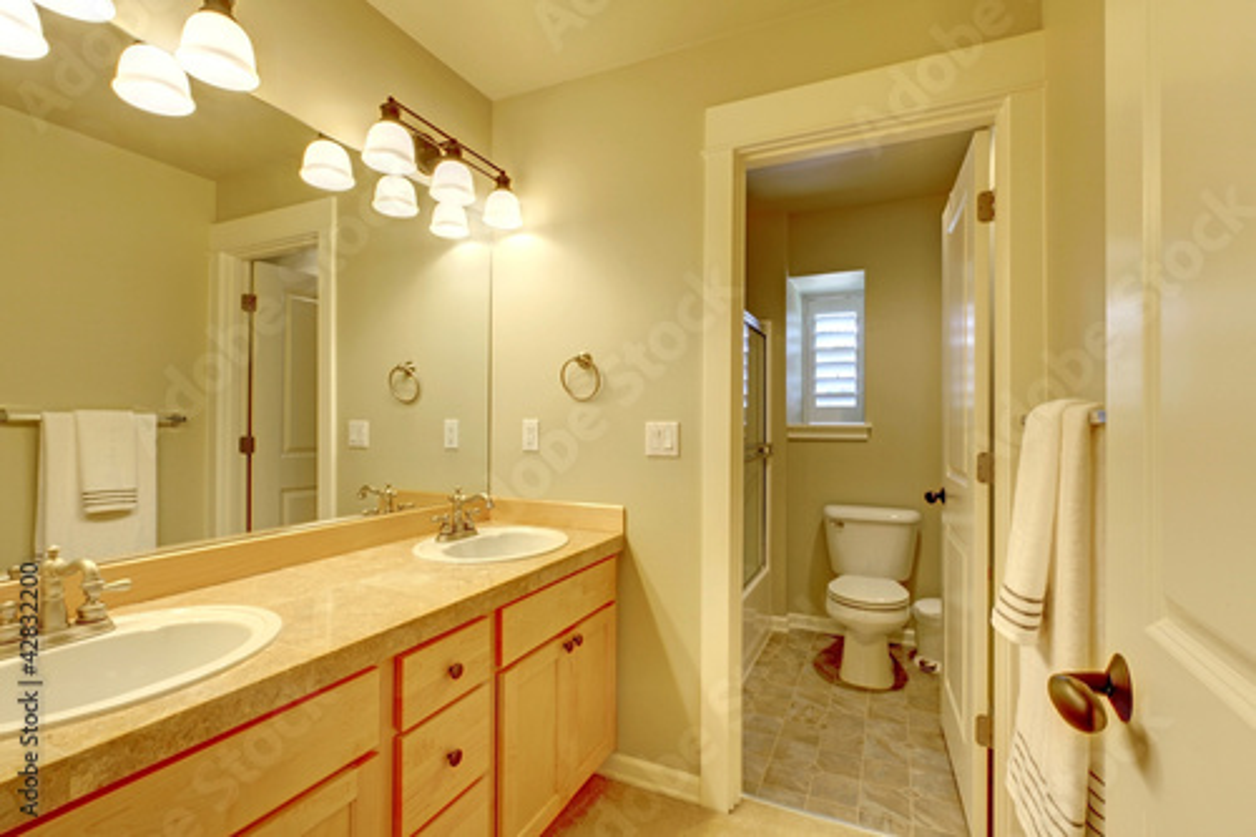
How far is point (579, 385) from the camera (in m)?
1.938
